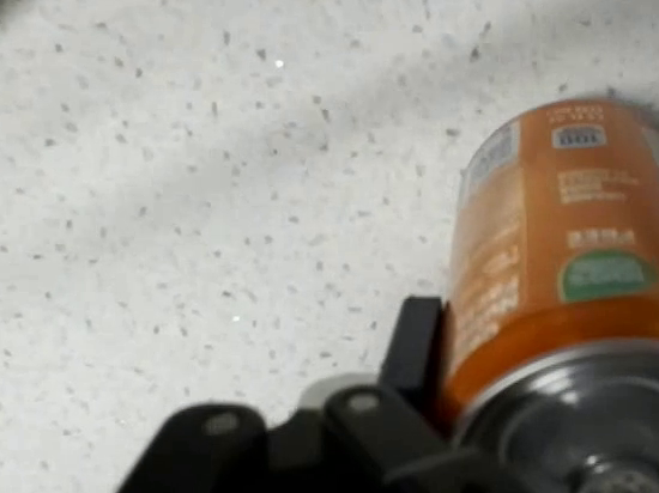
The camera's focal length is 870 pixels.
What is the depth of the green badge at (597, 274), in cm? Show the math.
Actual size ≈ 1.4 cm
Edges: (560, 279), (652, 268)
Size in pixels = √((652 - 560)² + (279 - 268)²) = 93 px
Distance from the camera = focal length · actual size / size in pixels = 870 · 1.4 / 93 = 13.1 cm
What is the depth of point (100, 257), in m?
0.243
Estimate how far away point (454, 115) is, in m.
0.213
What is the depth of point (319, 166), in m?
0.223
